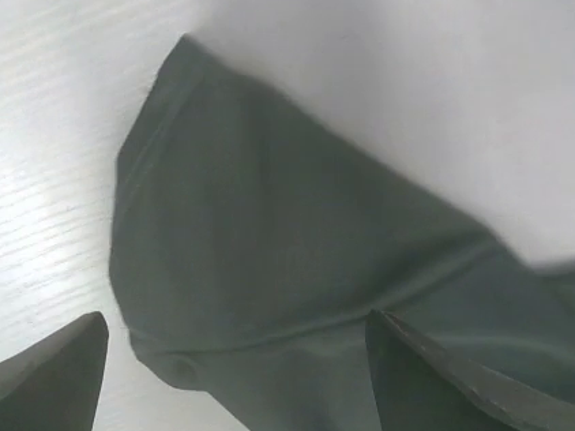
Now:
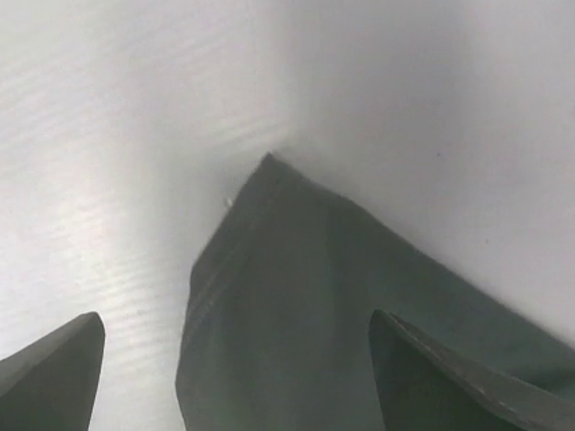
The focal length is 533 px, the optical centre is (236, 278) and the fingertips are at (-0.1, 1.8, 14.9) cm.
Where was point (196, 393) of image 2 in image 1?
[130, 280]
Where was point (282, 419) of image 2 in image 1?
[212, 296]
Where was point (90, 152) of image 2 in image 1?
[1, 41]
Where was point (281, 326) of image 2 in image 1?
[205, 209]
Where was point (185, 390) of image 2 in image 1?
[119, 279]
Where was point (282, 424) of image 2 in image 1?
[212, 301]
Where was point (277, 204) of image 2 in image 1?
[195, 85]
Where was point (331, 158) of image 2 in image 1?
[245, 42]
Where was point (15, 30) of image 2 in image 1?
out of view
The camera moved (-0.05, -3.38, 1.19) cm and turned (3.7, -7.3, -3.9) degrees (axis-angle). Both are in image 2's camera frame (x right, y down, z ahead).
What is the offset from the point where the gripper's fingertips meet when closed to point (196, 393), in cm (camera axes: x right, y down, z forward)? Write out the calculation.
Match in image 1: (130, 280)
Lens distortion: small
Corrected for the turn = (130, 280) rotated by (-3.7, 7.3, 3.9) degrees = (198, 309)
Parallax in y = 309 - 393 = -84 px
Pixels from centre = 309 - 278 = 31 px
Depth = (focal length * move down - pixels from centre * move ahead) / parallax = (533 * (-3.38) - 31 * 1.19) / (-84) = (-1801.54 - 36.89) / (-84) = -1838.43 / (-84) = 21.9 cm
Right of the camera = (x - centre x) * depth / focal length = (196 - 236) * 21.9 / 533 = -1.6 cm
Down from the camera = (y - centre y) * depth / focal length = (393 - 278) * 21.9 / 533 = 4.7 cm
From the fingertips = (right, down, depth) - fingertips = (-1.6, 4.7, 21.9) - (-0.1, 1.8, 14.9) = (-1.5, 2.9, 7.0) cm
Would the fingertips close on that exact spot? no
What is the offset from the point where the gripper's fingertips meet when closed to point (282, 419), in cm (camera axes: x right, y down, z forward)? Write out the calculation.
Match in image 1: (212, 296)
Lens distortion: small
Corrected for the turn = (212, 296) rotated by (-3.7, 7.3, 3.9) degrees = (278, 331)
Parallax in y = 331 - 419 = -88 px
Pixels from centre = 331 - 278 = 53 px
Depth = (focal length * move down - pixels from centre * move ahead) / parallax = (533 * (-3.38) - 53 * 1.19) / (-88) = (-1801.54 - 63.07) / (-88) = -1864.61 / (-88) = 21.2 cm
Right of the camera = (x - centre x) * depth / focal length = (282 - 236) * 21.2 / 533 = 1.8 cm
Down from the camera = (y - centre y) * depth / focal length = (419 - 278) * 21.2 / 533 = 5.6 cm
From the fingertips = (right, down, depth) - fingertips = (1.8, 5.6, 21.2) - (-0.1, 1.8, 14.9) = (1.9, 3.8, 6.3) cm
Would the fingertips close on that exact spot? no
